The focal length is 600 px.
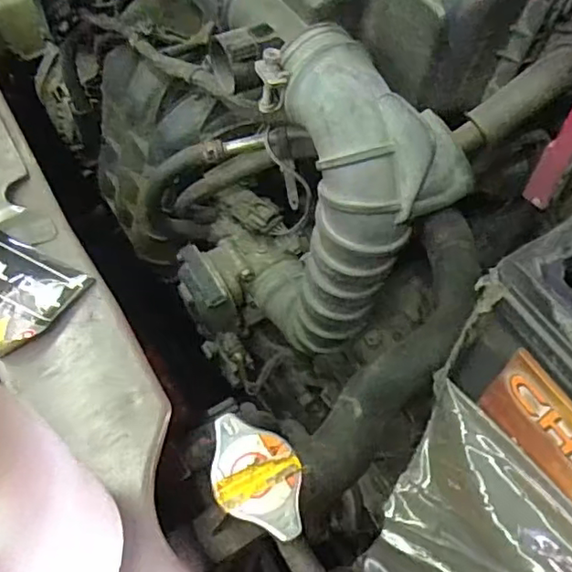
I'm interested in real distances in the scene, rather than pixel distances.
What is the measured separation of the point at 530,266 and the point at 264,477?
15.6 cm

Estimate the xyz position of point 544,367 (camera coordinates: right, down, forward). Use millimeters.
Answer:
(122, 39, 286)

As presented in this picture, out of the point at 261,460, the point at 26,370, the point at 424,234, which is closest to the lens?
the point at 261,460

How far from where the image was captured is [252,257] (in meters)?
0.524

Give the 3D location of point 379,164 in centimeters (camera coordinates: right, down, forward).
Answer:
(5.3, -6.9, 34.0)

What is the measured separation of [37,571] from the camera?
22.4 cm

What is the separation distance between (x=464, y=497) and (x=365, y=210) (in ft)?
0.572

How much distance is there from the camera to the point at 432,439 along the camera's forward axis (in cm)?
36.4

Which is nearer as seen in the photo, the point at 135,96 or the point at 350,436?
the point at 350,436

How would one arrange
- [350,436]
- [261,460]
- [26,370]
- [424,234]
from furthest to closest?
[424,234], [350,436], [26,370], [261,460]

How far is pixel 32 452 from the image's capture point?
0.192 m

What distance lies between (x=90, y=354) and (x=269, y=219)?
0.219m

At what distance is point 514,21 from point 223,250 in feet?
0.928

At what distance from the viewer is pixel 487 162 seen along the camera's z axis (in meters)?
0.407

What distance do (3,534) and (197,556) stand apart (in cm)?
16.7

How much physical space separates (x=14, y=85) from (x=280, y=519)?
2.245ft

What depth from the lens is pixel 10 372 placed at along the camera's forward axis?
0.331 metres

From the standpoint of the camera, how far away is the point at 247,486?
28.4 cm

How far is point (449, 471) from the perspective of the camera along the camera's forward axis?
1.164 ft

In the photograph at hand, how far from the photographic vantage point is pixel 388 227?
0.355m

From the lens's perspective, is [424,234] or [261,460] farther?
[424,234]

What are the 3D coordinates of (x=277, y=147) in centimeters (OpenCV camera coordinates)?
(-0.7, -10.9, 47.7)

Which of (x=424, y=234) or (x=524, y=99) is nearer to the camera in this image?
(x=524, y=99)
